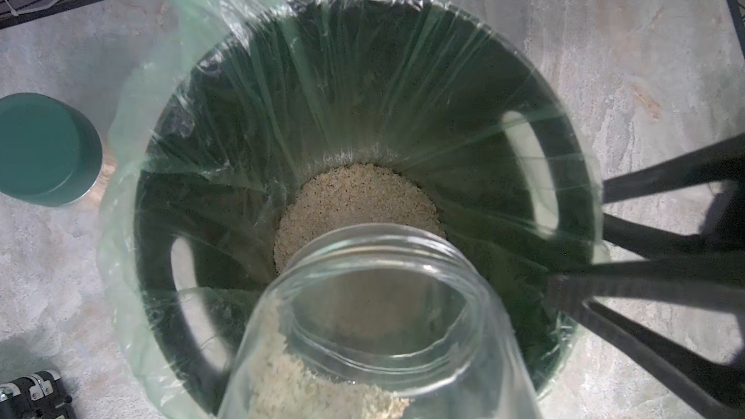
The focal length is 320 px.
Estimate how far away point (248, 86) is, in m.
0.163
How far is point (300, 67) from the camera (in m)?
0.171
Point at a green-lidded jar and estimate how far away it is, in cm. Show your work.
Pixel: (36, 141)
Opposite edges: (20, 199), (54, 99)
Apparent size = sqrt((54 - 20)^2 + (199 - 99)^2) = 106 px
Physical size ≈ 8.1 cm
Distance from the camera = focal length * physical size / apparent size = 320 * 8.1 / 106 = 24.5 cm
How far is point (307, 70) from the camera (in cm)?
17.5
